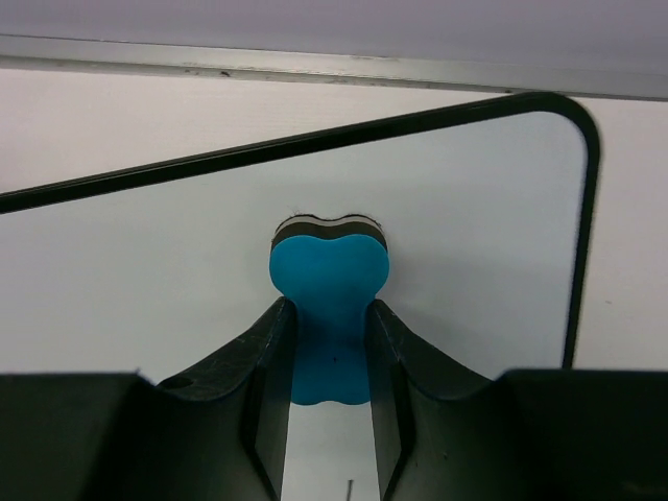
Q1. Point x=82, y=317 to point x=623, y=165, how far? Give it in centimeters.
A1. My estimate is 37.9 cm.

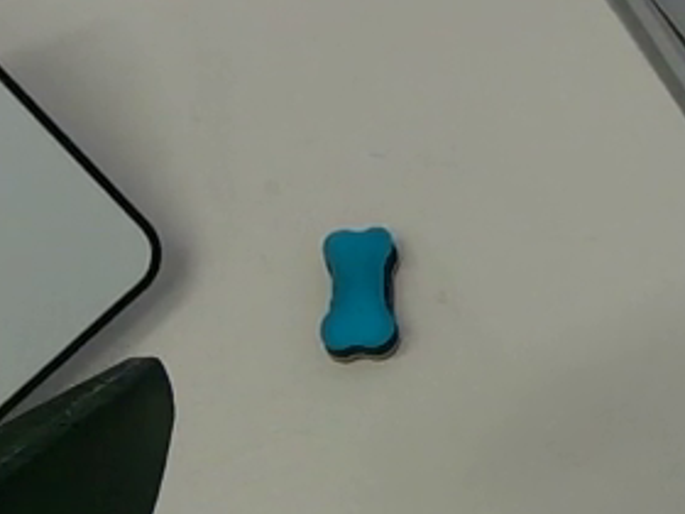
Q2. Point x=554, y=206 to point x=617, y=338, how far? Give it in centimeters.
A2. My estimate is 8.8 cm.

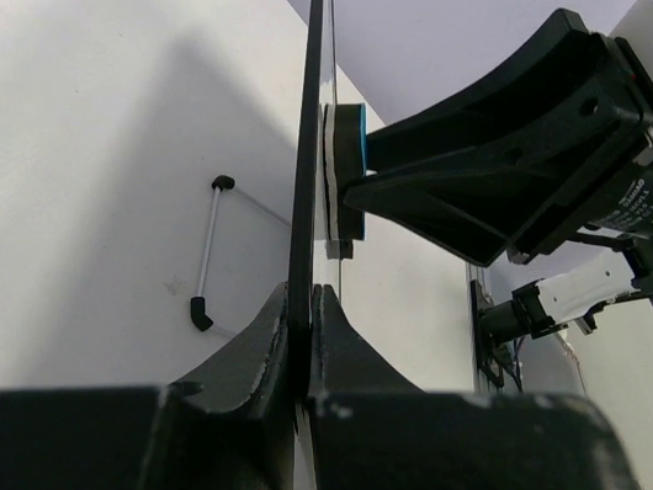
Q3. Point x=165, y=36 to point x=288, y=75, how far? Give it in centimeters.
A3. My estimate is 22.1 cm.

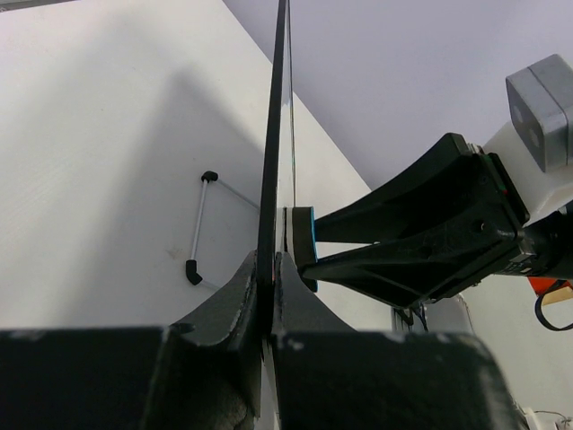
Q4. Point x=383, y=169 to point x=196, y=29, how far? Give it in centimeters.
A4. My estimate is 59.7 cm.

